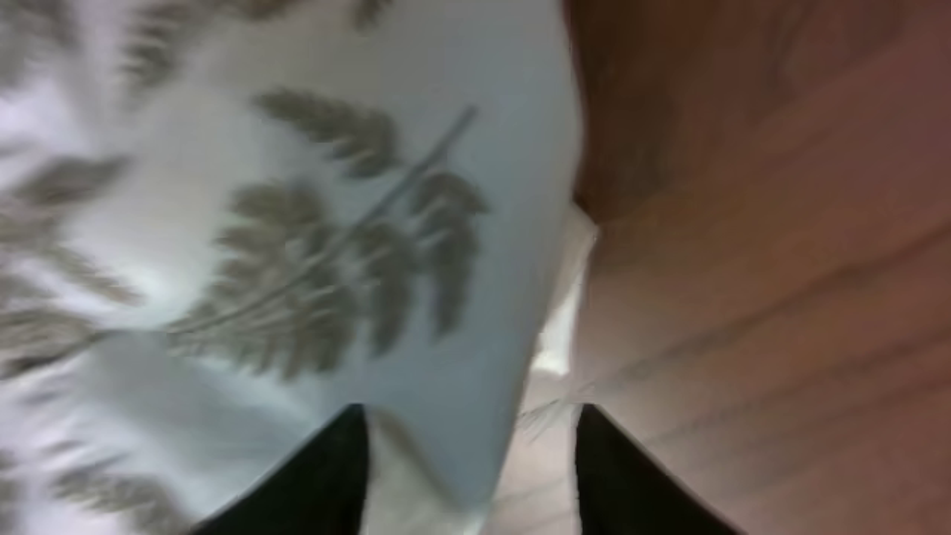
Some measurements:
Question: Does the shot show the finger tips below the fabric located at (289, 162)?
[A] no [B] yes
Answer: [B] yes

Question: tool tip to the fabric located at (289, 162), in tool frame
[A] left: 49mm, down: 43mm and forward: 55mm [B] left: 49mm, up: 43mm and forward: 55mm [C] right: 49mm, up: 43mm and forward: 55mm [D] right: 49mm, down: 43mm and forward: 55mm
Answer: [B] left: 49mm, up: 43mm and forward: 55mm

